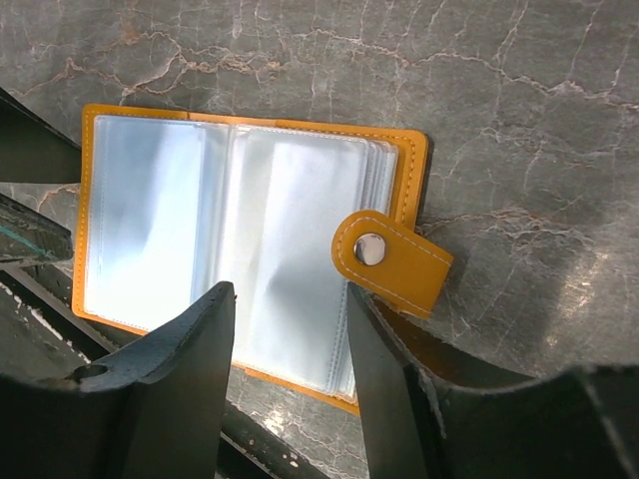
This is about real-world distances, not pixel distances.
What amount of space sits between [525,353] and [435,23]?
0.361 ft

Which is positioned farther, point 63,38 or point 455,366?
point 63,38

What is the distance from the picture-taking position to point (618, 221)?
12.6cm

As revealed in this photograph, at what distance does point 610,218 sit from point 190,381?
0.399 feet

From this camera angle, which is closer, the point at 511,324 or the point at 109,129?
the point at 511,324

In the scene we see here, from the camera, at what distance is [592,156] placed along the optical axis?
0.419ft

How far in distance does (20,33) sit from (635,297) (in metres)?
0.316

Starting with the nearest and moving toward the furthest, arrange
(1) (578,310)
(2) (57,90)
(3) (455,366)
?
(3) (455,366)
(1) (578,310)
(2) (57,90)

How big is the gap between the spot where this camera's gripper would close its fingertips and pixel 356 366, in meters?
0.037

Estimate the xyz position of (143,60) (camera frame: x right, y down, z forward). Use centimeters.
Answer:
(-8.4, -8.5, 19.9)

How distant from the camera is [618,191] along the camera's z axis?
0.126 metres

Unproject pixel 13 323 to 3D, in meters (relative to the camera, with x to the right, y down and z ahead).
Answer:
(-0.194, 0.054, 0.260)

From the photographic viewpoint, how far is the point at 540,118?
13.2 cm

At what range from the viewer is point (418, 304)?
14.0 cm

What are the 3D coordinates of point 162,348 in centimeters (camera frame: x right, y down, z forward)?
(-3.2, 2.2, 8.5)

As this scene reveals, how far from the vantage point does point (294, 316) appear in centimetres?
16.2

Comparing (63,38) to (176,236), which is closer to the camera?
(176,236)

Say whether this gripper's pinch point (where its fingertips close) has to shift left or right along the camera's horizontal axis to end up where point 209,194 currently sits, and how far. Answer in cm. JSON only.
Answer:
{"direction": "left", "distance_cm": 3.4}

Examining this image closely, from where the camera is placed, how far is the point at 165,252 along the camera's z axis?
18.1 centimetres

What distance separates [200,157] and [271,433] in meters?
0.120

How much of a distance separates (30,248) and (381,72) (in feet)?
0.477

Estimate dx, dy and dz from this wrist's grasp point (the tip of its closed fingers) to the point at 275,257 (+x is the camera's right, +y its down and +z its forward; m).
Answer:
(-0.007, -0.011, 0.013)

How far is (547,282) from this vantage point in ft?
0.443

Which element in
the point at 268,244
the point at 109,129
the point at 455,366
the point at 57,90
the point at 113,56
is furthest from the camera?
the point at 57,90

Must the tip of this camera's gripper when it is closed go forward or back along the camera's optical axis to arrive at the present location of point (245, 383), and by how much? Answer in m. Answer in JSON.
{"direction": "forward", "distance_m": 0.037}

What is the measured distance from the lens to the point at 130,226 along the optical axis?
18.6 cm

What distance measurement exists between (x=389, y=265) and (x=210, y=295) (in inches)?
2.14
